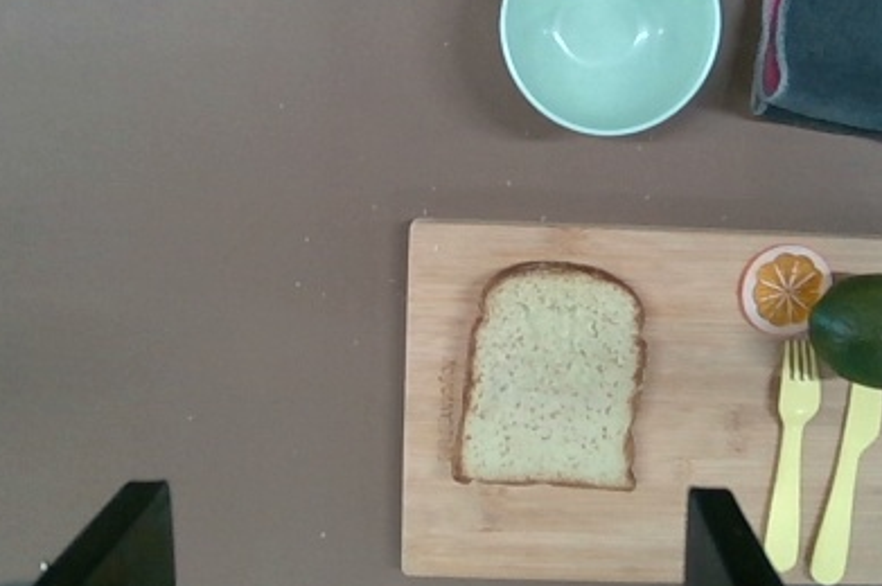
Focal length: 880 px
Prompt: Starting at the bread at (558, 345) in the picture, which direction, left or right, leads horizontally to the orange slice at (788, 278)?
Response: right

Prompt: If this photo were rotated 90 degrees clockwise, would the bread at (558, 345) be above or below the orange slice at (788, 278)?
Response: above

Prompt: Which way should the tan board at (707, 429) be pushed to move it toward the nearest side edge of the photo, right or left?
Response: right

